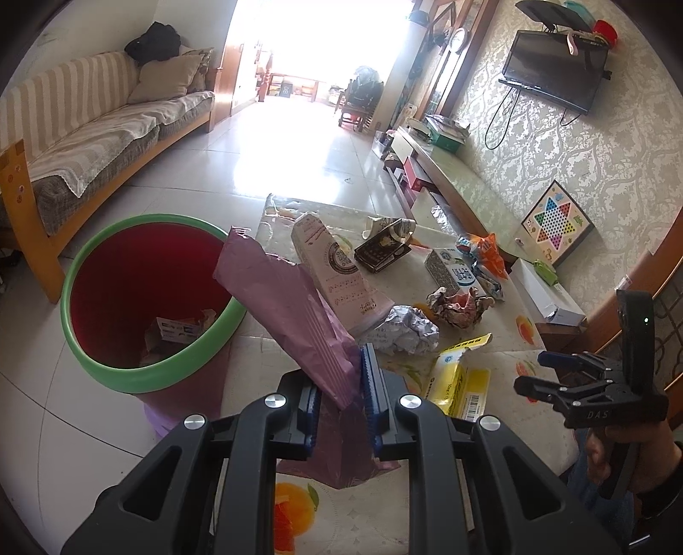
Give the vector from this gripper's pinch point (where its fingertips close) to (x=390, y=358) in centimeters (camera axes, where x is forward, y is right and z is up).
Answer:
(15.9, 5.6, -4.6)

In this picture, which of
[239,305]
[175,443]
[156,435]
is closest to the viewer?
[175,443]

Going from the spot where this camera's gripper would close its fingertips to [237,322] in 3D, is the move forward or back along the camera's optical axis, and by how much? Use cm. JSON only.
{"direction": "forward", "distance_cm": 10.0}

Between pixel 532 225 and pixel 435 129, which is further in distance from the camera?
pixel 435 129

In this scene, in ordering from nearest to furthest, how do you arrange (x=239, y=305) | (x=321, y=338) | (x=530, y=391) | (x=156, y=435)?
(x=321, y=338) < (x=530, y=391) < (x=239, y=305) < (x=156, y=435)

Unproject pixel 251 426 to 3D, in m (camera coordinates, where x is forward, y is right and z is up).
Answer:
(0.065, -0.026, -0.040)

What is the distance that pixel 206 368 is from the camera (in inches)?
8.99

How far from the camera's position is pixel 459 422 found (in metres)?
0.073

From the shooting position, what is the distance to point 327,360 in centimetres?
9.9

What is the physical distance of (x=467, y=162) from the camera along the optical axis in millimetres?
1496

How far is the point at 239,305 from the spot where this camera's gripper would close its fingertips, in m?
0.143

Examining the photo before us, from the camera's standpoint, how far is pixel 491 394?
11.45 inches

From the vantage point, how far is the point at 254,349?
250 mm

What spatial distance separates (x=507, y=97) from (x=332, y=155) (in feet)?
4.664

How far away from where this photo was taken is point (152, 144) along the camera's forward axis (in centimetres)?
91.8

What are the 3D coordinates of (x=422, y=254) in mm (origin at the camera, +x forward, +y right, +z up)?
(459, 147, 60)

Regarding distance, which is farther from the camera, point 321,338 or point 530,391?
point 530,391

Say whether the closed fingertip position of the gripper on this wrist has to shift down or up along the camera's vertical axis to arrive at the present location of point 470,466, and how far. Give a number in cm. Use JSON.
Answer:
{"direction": "down", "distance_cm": 1.9}

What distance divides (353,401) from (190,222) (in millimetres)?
327

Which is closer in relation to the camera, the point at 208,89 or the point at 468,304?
the point at 468,304

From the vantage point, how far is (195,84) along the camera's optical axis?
1262mm

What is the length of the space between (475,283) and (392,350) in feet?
0.642

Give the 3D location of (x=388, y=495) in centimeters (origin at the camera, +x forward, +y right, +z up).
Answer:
(18.2, 4.3, -19.0)

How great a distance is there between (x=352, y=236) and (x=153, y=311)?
36.4 centimetres

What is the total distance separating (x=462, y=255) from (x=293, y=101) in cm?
427.0

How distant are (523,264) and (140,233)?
97.9 cm

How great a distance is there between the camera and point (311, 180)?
1.519 meters
